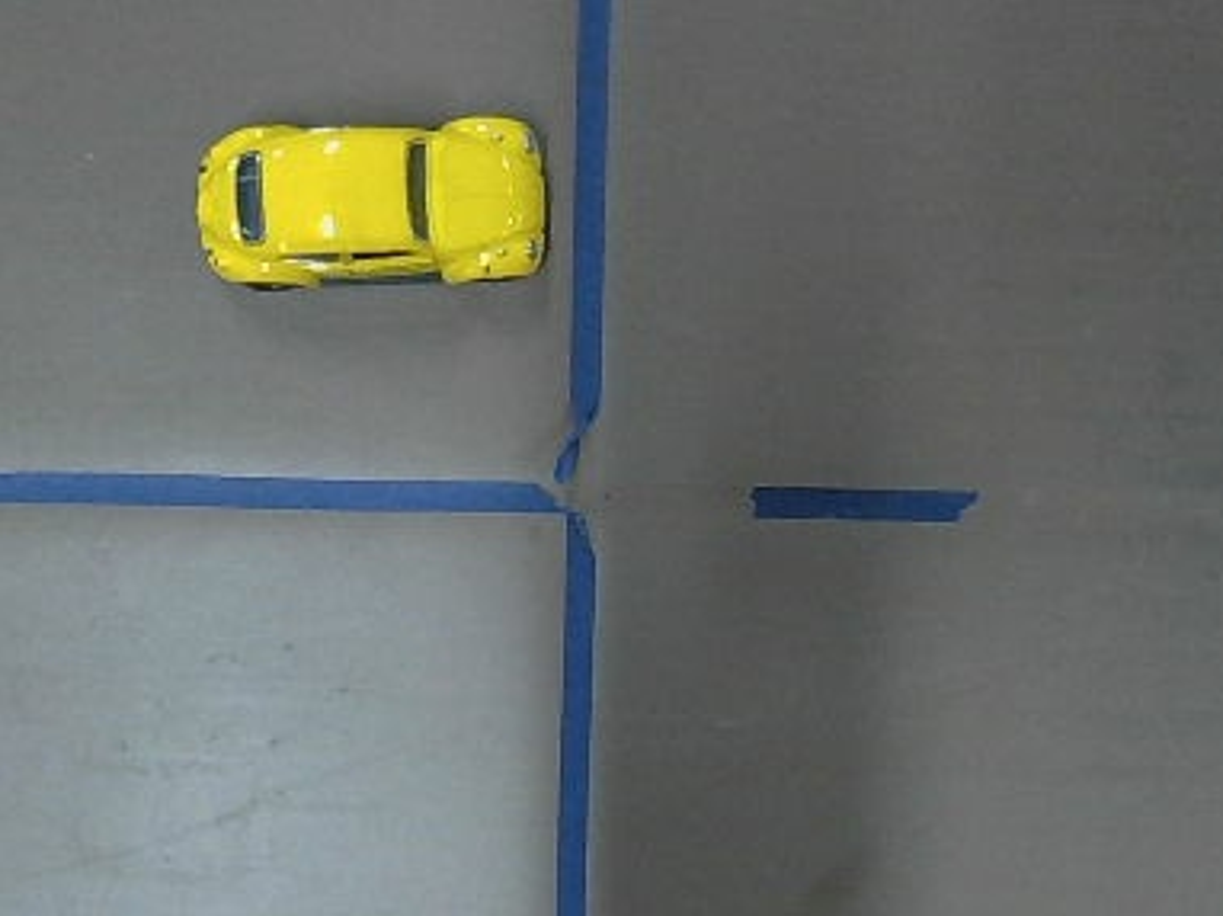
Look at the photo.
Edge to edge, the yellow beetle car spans 4.2 cm.
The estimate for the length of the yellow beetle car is 10.4 cm.
